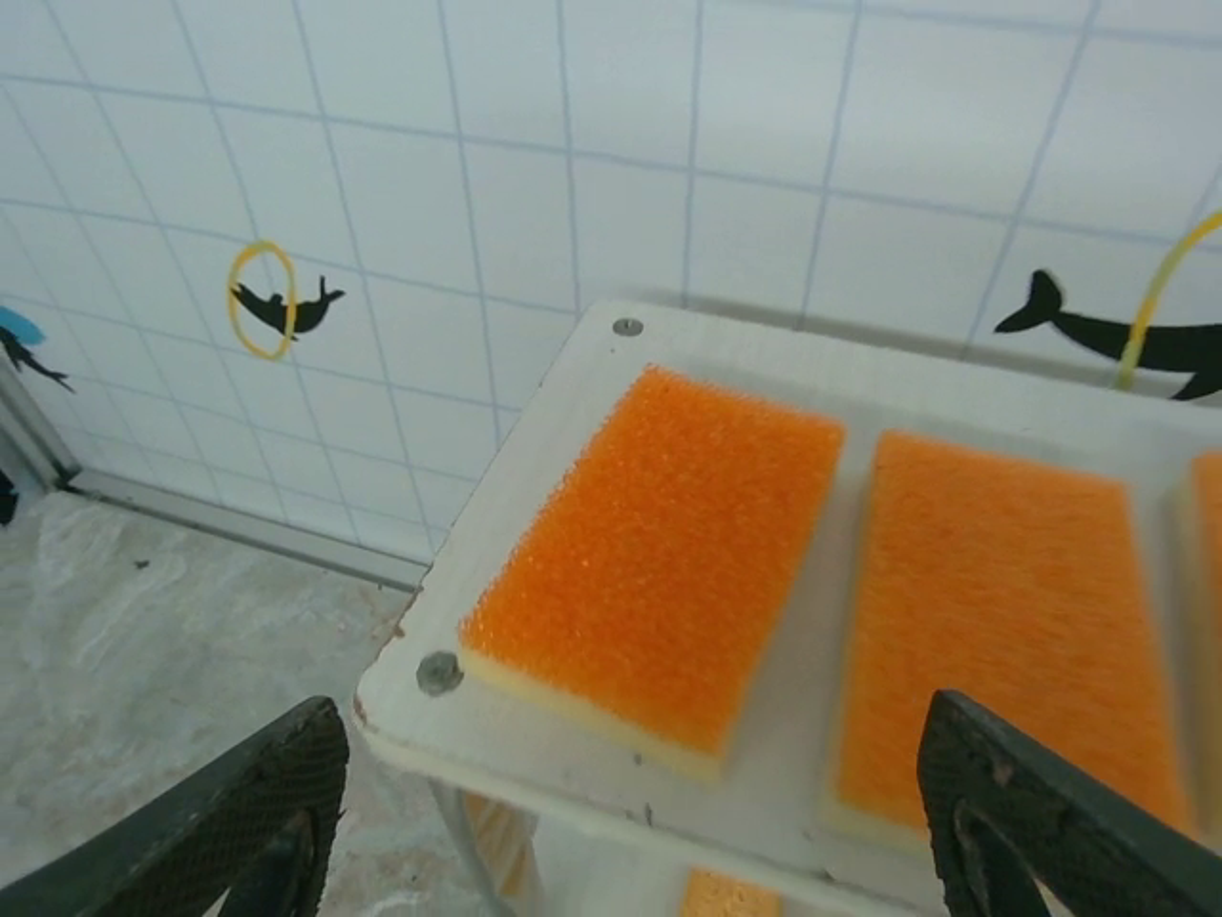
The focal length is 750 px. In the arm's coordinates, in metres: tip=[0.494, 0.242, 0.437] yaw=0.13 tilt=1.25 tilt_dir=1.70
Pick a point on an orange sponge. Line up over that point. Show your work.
Orange sponge: at (999, 577)
Going straight down, the gripper lands at: (629, 912)
Error right in the picture ≈ 0.093 m
Error up in the picture ≈ 0.070 m
Picture right, in the arm's axes = (cos(yaw), sin(yaw)) = (cos(0.13), sin(0.13)) = (0.992, 0.130)
Picture up, in the arm's axes = (-sin(yaw), cos(yaw)) = (-0.130, 0.992)
Move = error right × picture right + error up × picture up = 0.093 × (0.992, 0.130) + 0.070 × (-0.130, 0.992) = (0.083, 0.082) m
New position = tip + move = (0.494, 0.242) + (0.083, 0.082) = (0.577, 0.324) m
Distance to move = √(0.083² + 0.082²) = 0.117 m
Already lined up (within 0.02 m)? 0.117 ≥ 0.02, so no
